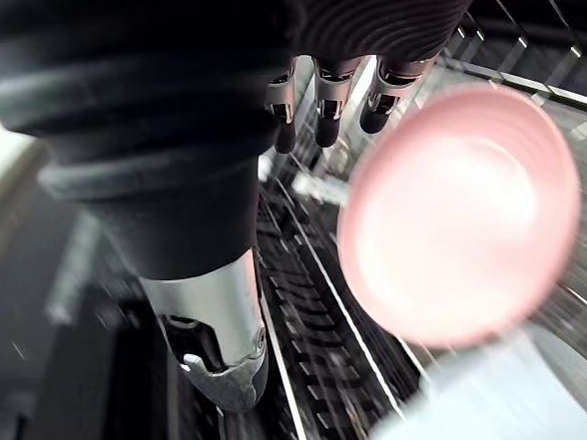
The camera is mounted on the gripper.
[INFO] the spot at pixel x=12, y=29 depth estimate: 3 centimetres.
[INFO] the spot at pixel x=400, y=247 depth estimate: 26 centimetres.
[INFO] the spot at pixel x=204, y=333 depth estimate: 7 centimetres.
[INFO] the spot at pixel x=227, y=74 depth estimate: 4 centimetres.
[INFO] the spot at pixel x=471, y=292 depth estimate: 20 centimetres.
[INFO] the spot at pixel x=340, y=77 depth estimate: 13 centimetres.
